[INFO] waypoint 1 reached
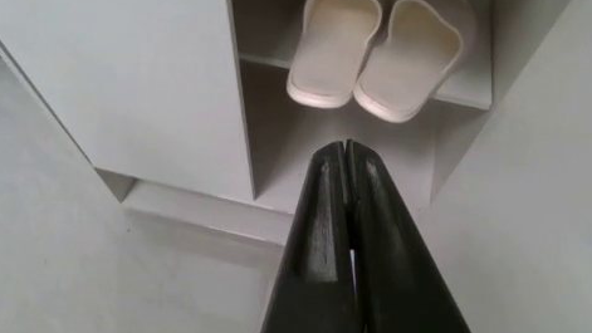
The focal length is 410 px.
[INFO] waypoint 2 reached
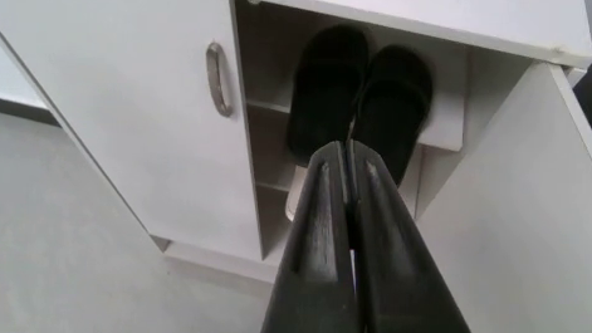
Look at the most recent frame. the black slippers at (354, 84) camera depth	21.2in
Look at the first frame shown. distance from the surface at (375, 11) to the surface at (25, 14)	15.6in
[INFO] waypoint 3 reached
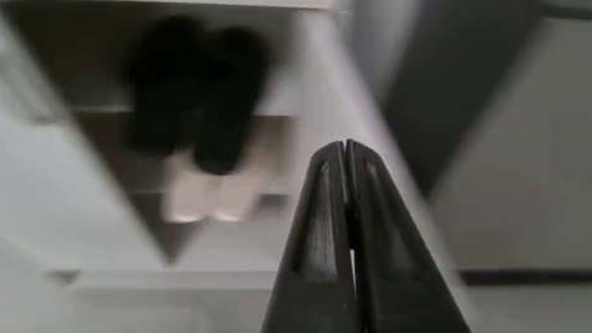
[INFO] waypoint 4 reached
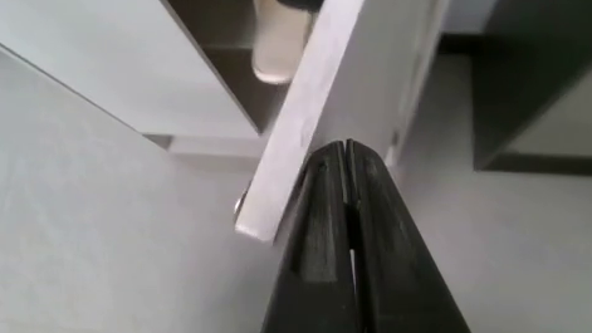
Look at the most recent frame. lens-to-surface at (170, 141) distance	44.0in
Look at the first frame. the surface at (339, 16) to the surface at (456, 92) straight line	6.5in
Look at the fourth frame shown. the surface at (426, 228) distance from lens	38.5in
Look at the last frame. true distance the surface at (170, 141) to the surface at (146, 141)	3.5in
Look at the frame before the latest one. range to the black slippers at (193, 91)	21.4in
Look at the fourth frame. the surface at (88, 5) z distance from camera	19.0in
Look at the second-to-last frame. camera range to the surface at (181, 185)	28.0in
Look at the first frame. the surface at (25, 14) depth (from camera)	18.6in
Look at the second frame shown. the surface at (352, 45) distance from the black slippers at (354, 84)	2.2in
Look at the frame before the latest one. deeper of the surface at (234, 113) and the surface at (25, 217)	the surface at (25, 217)
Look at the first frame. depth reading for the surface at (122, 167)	28.9in
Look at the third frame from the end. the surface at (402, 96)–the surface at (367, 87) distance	1.9in
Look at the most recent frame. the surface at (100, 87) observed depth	28.6in
